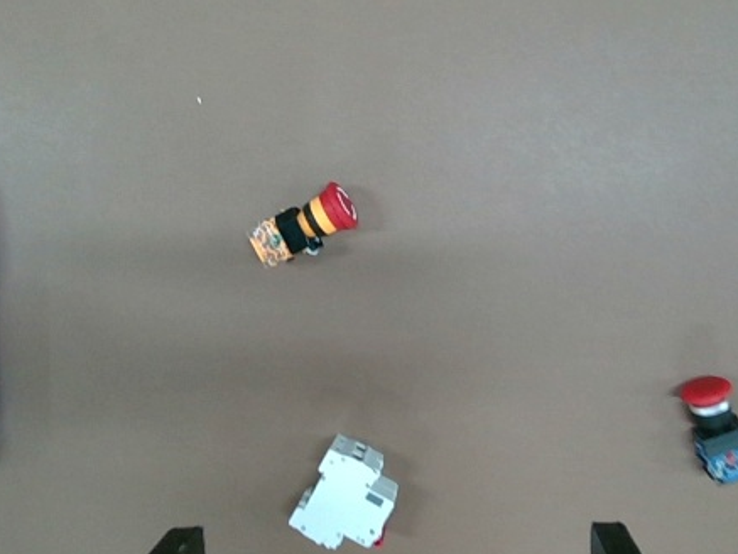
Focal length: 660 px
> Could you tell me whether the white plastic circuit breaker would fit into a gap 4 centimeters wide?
no
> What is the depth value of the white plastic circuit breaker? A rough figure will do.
about 51 centimeters
